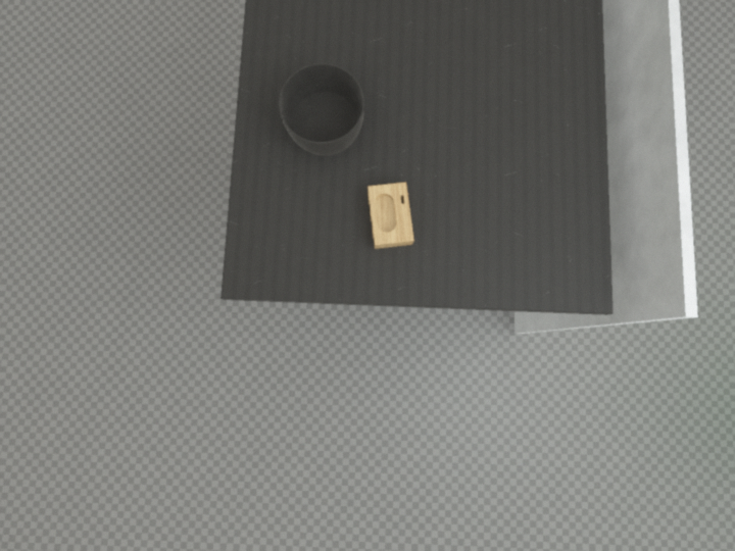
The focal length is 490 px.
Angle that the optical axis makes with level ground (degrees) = 82 degrees
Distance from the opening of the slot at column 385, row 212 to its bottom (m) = 0.013 metres
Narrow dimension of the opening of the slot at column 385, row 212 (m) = 0.038 metres
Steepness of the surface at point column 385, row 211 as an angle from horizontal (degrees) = 0 degrees
